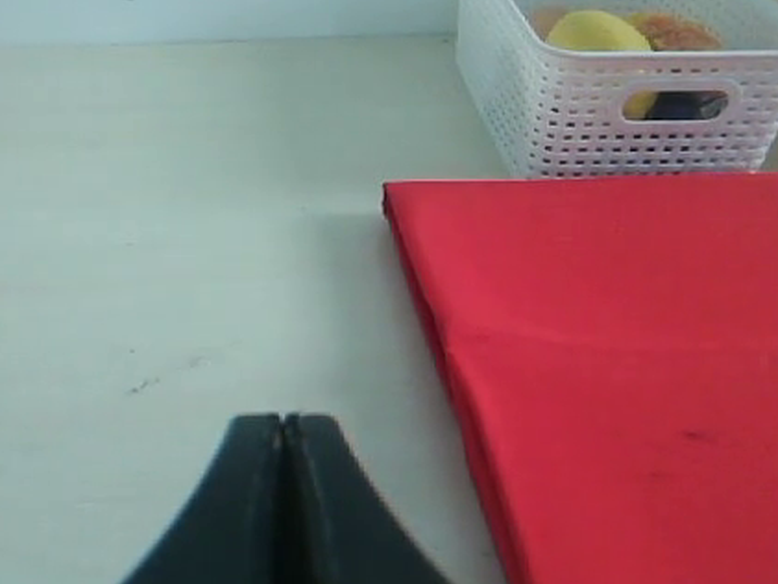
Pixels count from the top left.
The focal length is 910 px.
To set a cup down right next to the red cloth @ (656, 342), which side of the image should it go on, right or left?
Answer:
right
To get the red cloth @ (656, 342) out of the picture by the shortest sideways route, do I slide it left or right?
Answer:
right
